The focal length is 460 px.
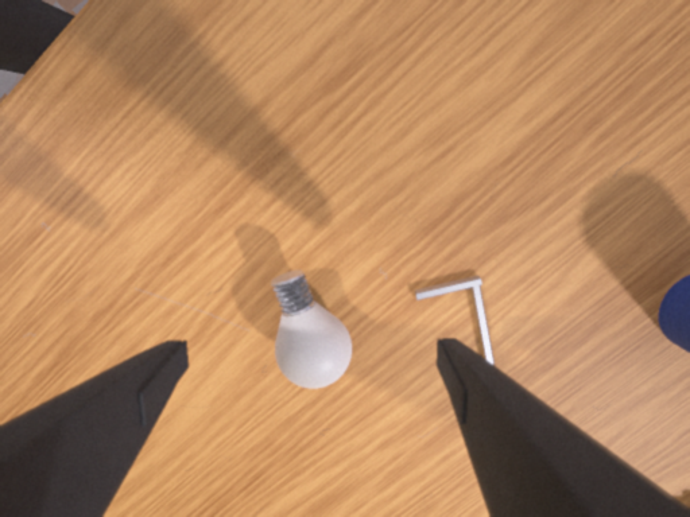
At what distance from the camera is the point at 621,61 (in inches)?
5.90

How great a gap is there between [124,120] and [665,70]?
0.587 ft

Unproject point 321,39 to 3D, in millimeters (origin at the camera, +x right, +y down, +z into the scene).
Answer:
(-8, -70, 148)

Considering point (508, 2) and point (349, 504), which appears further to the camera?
point (349, 504)

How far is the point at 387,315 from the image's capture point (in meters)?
0.172

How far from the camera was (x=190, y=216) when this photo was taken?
0.162 metres

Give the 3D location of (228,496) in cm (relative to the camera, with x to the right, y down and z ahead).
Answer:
(-4.8, 9.9, 19.1)

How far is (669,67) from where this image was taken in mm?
150

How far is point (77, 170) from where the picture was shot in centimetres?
15.8

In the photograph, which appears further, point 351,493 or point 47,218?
point 351,493

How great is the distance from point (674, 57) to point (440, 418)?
0.492ft

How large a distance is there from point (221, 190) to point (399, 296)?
0.074m

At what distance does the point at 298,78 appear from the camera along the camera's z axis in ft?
0.494

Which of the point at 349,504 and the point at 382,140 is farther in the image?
the point at 349,504

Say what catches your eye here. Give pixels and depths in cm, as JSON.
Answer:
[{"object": "hex key", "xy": [476, 302], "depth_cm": 16.7}, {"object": "bulb", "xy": [307, 335], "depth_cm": 14.8}]

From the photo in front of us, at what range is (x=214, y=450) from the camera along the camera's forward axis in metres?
0.186

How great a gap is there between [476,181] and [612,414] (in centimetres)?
11.0

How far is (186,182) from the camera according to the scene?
15.9 centimetres
